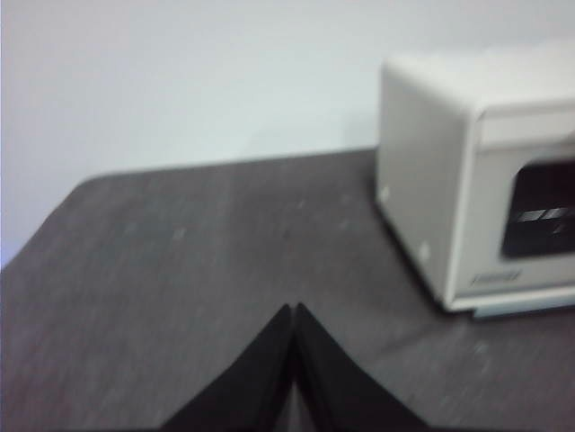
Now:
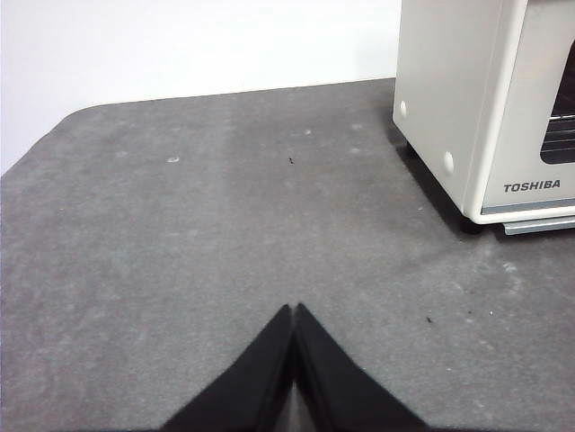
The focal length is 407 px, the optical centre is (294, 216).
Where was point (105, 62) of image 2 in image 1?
[114, 136]
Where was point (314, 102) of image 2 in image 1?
[307, 172]
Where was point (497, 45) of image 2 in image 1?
[456, 170]
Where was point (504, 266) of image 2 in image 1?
[475, 347]
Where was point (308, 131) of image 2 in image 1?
[301, 204]
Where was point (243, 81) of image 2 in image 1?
[241, 151]
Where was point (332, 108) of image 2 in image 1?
[323, 179]
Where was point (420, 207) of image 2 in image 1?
[403, 285]
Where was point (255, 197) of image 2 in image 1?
[255, 274]
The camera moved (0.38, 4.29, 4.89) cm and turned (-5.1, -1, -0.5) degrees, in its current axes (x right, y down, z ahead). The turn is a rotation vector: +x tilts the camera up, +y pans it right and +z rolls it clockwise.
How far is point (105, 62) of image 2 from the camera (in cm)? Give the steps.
Match in image 1: (114, 136)
Lens distortion: small
Corrected for the turn = (114, 136) rotated by (5.1, 1, 0.5) degrees = (119, 97)
Shift in y = 97 − 62 = 35 px
Pixels from centre = 97 − 216 = -119 px
Depth = (focal length × move down − pixels from centre × move ahead) / shift = (407 × 4.29 − (-119) × 4.89) / 35 = (1746.03 − (-581.91)) / 35 = 2327.94 / 35 = 66.5 cm
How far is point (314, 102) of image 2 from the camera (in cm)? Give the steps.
Match in image 1: (307, 172)
Lens distortion: small
Corrected for the turn = (307, 172) rotated by (5.1, 1, 0.5) degrees = (315, 135)
Shift in y = 135 − 102 = 33 px
Pixels from centre = 135 − 216 = -81 px
Depth = (focal length × move down − pixels from centre × move ahead) / shift = (407 × 4.29 − (-81) × 4.89) / 33 = (1746.03 − (-396.09)) / 33 = 2142.12 / 33 = 64.9 cm
